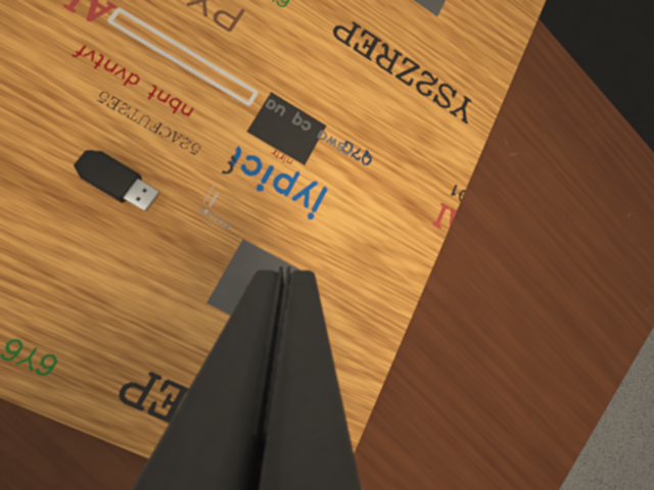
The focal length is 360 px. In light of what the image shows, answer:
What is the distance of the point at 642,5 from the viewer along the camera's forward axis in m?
1.14

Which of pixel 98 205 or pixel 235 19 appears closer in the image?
pixel 98 205

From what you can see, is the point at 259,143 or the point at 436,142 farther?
the point at 436,142

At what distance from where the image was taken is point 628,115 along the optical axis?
4.577ft

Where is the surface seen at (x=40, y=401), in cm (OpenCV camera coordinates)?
(-13.2, 7.2, 16.5)

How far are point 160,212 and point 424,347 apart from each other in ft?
0.55

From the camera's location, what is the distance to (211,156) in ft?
0.65

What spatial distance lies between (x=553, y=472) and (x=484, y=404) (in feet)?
0.21

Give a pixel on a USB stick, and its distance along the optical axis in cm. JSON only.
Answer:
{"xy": [114, 179], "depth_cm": 17.6}

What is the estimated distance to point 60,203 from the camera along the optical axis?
177 millimetres

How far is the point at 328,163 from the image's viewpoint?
8.41 inches

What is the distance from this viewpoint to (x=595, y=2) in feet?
3.99

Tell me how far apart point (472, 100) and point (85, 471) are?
30.4 cm

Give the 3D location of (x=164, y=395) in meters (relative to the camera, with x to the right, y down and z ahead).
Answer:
(-0.081, 0.075, 0.178)

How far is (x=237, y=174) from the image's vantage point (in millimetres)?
200

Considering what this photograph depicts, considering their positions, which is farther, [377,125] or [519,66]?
[519,66]

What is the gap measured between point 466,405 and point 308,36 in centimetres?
24.5

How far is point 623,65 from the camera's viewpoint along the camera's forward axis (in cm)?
129.0
